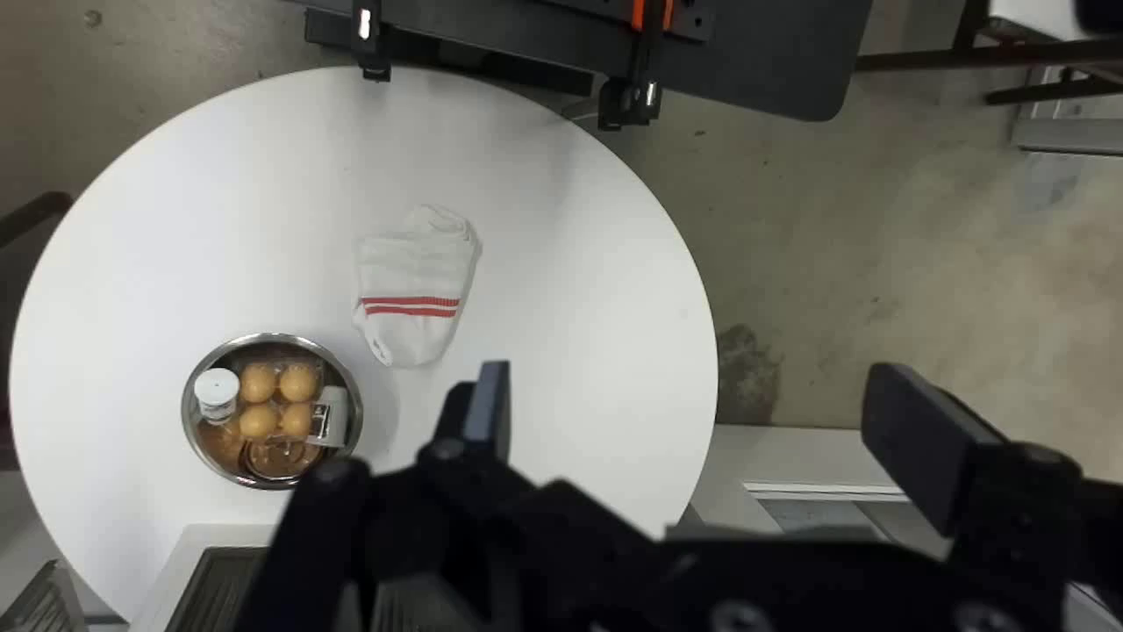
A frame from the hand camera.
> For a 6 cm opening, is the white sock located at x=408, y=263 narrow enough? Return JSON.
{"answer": false}
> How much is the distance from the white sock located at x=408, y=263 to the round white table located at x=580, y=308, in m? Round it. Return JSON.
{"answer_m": 0.23}
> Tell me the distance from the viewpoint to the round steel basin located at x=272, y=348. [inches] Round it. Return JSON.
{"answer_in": 31}
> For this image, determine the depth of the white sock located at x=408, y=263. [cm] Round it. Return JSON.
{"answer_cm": 78}
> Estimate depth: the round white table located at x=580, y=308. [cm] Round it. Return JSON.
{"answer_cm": 85}
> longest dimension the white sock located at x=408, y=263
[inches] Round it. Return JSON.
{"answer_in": 8}
